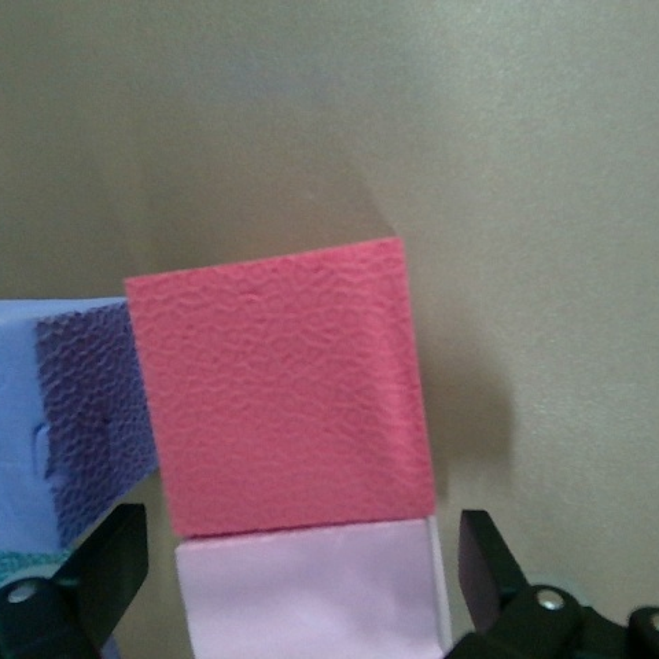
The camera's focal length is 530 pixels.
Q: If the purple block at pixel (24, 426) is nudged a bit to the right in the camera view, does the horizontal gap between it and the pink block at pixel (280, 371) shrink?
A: yes
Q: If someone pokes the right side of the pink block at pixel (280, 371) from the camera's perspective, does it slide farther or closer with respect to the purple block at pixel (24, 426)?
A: closer
